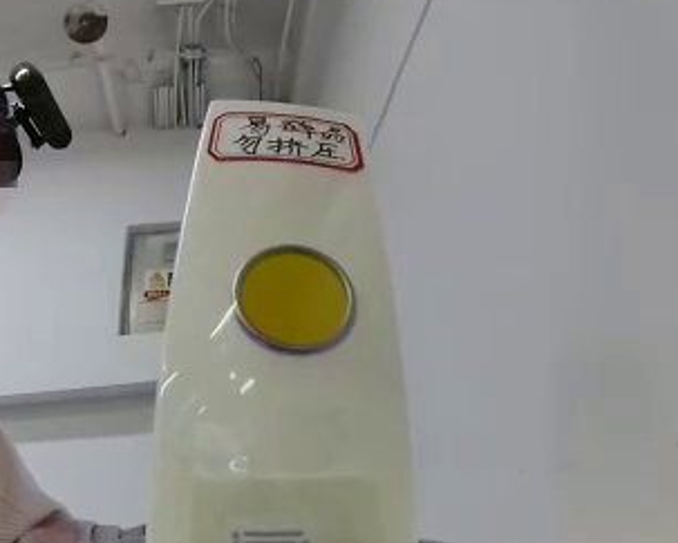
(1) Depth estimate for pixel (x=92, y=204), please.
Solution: It's roughly 130.9 centimeters from the lens.
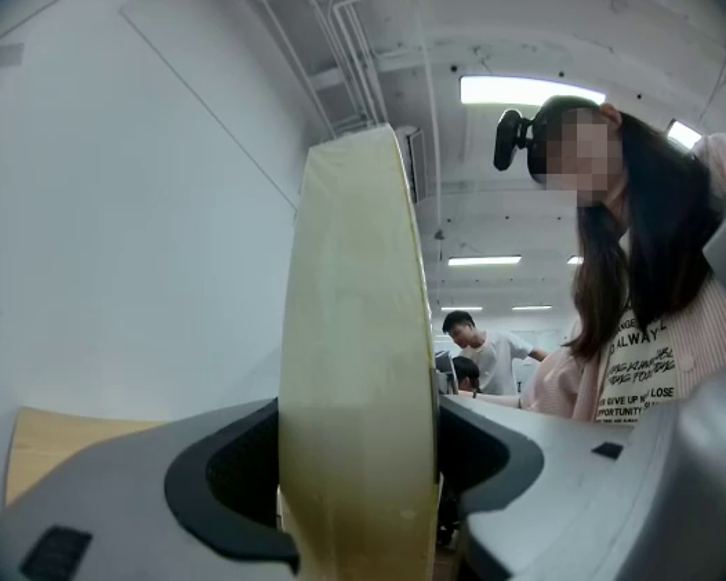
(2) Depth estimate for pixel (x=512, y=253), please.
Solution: It's roughly 382.8 centimeters from the lens.
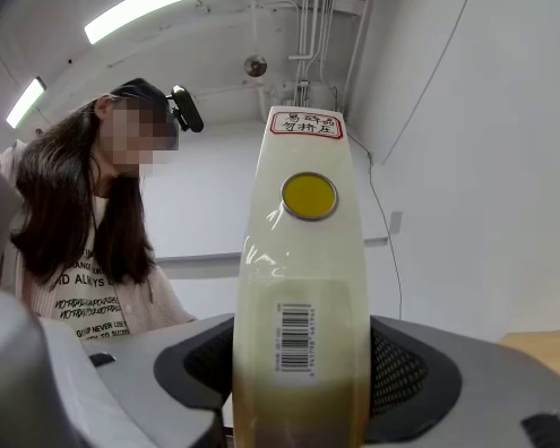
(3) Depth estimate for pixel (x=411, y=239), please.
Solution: It's roughly 95.5 centimeters from the lens.
